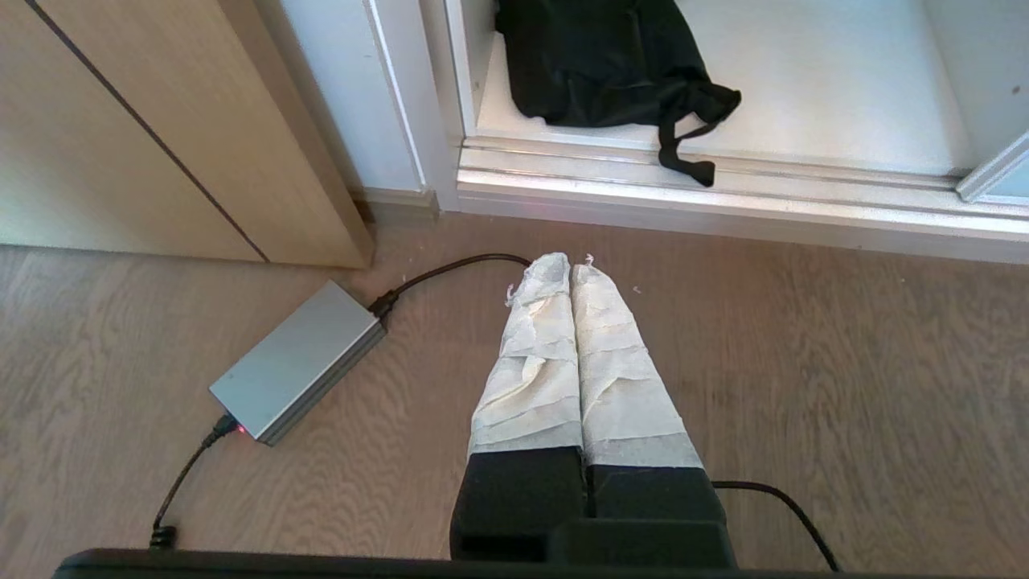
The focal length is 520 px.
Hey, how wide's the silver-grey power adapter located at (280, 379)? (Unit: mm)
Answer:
~113 mm
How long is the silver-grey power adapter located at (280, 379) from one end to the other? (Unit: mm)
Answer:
~216 mm
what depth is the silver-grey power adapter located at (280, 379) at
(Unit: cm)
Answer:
~69.5 cm
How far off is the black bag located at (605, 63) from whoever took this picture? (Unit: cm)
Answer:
~81.3 cm
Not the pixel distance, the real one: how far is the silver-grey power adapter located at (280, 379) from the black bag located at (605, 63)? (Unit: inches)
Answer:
~26.5 in
